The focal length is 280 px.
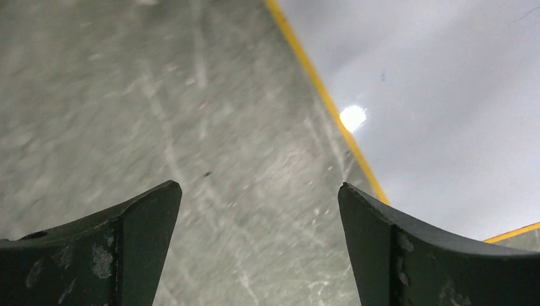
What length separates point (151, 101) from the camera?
0.224 meters

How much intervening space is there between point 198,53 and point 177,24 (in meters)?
0.023

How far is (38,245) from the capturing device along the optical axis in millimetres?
64

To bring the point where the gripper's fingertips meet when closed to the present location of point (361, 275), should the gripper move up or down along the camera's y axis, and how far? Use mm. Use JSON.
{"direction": "down", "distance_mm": 32}

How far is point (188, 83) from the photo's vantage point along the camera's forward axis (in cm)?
21.5

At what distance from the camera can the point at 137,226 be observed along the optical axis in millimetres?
101

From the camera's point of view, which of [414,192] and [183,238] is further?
[183,238]

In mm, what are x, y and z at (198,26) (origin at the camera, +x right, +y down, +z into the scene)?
(-50, -92, 195)

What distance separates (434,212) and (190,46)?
0.257m

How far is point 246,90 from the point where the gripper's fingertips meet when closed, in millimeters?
95

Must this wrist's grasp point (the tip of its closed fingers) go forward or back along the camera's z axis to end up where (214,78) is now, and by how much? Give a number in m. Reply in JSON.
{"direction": "forward", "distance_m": 0.063}

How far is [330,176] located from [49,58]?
0.248 m

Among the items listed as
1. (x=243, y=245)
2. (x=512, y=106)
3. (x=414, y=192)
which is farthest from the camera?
(x=243, y=245)

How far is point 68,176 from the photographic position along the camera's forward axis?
0.266m

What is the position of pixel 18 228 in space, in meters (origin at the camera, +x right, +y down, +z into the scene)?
(-0.282, 0.083, 0.305)

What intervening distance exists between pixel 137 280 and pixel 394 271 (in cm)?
9.0

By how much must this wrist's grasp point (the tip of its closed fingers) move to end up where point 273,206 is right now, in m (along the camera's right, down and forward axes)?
(0.010, 0.032, 0.117)

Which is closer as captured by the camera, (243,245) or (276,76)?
(276,76)

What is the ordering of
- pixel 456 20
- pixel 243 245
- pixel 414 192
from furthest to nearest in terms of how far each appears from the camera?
pixel 243 245
pixel 414 192
pixel 456 20

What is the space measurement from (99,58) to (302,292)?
313 millimetres

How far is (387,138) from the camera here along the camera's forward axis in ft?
0.737

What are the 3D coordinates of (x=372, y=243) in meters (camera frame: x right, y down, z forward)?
(0.038, 0.033, 0.101)

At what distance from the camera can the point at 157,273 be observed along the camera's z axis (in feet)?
0.389

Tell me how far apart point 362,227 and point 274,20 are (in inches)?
5.90

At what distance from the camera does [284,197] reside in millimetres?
260

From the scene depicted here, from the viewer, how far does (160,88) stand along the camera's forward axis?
21.9 centimetres

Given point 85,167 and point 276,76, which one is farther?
point 85,167
